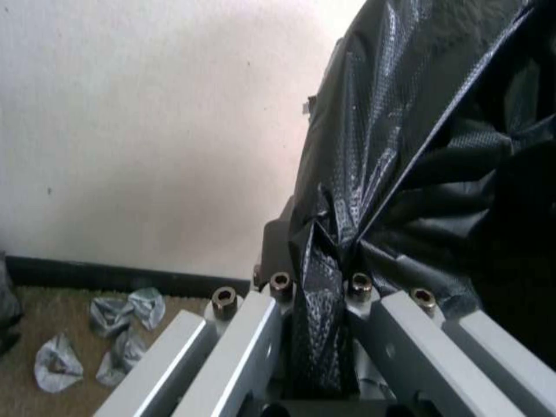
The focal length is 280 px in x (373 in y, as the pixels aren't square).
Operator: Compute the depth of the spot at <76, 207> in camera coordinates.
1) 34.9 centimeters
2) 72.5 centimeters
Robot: 1) 34.9 centimeters
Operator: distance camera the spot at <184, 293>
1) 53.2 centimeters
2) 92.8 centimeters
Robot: 1) 53.2 centimeters
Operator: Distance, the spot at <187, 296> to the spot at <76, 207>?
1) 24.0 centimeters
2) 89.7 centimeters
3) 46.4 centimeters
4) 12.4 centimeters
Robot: 1) 24.0 centimeters
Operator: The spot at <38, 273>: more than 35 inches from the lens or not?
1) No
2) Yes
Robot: 1) No
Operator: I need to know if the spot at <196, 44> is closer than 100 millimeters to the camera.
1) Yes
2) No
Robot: 2) No
